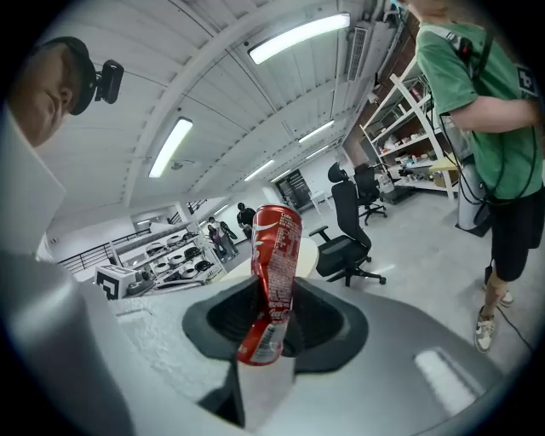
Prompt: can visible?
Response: yes

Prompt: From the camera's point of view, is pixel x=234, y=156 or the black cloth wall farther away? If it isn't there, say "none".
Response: none

